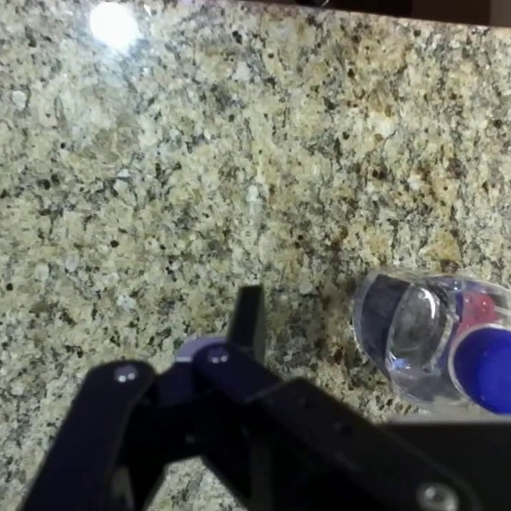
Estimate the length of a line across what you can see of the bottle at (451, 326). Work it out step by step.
True span: about 5.9 cm
Edges: (446, 406), (455, 276)
Apparent span = sqrt((455 - 446)^2 + (406 - 276)^2) = 130 px
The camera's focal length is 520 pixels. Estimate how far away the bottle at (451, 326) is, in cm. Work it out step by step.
Distance from the camera = focal length * true span / apparent span = 520 * 5.9 / 130 = 23.6 cm
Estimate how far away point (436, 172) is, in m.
0.36
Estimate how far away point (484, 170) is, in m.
0.37
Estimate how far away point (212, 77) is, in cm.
35.5
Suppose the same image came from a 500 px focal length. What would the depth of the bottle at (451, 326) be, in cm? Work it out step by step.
Distance from the camera = focal length * true span / apparent span = 500 * 5.9 / 130 = 22.7 cm
